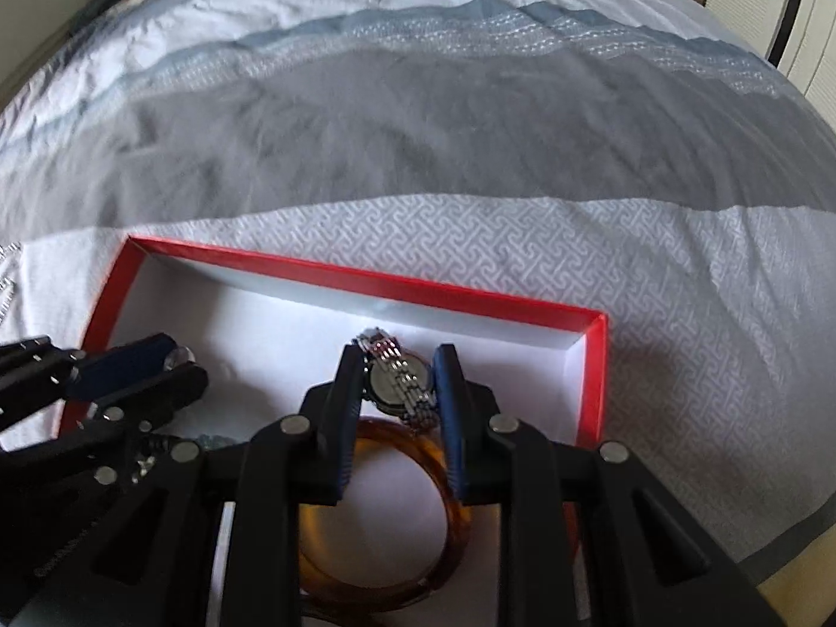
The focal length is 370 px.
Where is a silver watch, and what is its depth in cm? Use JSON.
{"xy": [399, 387], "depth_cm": 11.2}
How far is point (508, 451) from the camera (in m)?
0.07
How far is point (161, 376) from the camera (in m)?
0.12
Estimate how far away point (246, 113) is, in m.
0.23
